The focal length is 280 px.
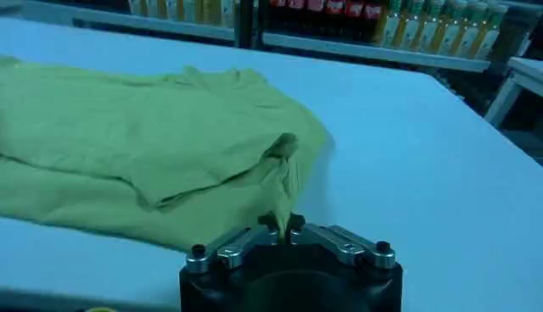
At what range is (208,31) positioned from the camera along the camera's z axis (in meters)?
1.205
